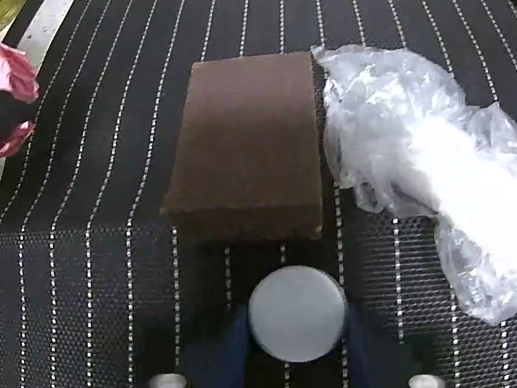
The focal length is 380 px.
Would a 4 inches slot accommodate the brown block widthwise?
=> yes
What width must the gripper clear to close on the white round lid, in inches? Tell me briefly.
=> Edge to edge, the white round lid spans 1.2 inches.
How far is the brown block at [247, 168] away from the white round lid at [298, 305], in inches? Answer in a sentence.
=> The distance from the brown block at [247, 168] to the white round lid at [298, 305] is 1.8 inches.
